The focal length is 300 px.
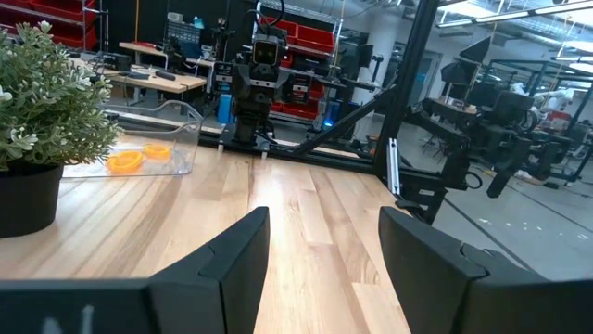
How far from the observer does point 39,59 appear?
0.292 m

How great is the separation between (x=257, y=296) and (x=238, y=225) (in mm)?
21

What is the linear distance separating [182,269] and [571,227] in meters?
4.621

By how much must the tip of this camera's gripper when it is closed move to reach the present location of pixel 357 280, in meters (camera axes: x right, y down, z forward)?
(0.065, 0.124, 0.277)

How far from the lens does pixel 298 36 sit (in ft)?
12.456

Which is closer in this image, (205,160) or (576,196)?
(205,160)

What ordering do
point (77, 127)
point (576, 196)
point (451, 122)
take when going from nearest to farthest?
1. point (77, 127)
2. point (451, 122)
3. point (576, 196)

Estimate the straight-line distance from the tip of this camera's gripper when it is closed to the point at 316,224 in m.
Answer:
0.396

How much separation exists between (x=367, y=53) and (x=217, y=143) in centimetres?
332.9

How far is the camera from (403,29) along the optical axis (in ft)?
12.843

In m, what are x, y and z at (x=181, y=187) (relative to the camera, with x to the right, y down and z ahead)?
(-0.202, 0.031, 0.514)

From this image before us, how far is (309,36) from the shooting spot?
3803 mm

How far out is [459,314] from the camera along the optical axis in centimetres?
6.2

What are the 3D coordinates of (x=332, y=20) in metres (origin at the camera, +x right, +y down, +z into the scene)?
(0.445, -1.996, 4.004)

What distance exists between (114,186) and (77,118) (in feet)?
0.619

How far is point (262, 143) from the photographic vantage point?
2.566 ft

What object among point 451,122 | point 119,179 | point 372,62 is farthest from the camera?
point 372,62

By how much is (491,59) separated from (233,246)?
5.392 meters

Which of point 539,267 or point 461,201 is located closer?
point 539,267

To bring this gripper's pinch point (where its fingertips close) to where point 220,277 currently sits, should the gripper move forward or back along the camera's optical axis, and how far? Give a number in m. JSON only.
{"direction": "back", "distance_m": 0.050}

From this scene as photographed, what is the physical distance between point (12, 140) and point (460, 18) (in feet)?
17.636

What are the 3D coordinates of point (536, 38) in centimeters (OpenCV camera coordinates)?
(330.6, -182.4, 412.5)

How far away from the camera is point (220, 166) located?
641 mm

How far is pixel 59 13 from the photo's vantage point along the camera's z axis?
3761mm

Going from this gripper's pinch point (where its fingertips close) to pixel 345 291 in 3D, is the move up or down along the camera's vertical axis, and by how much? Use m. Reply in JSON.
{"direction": "down", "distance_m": 0.128}

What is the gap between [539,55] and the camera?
4142mm

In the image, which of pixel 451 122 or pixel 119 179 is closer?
pixel 119 179
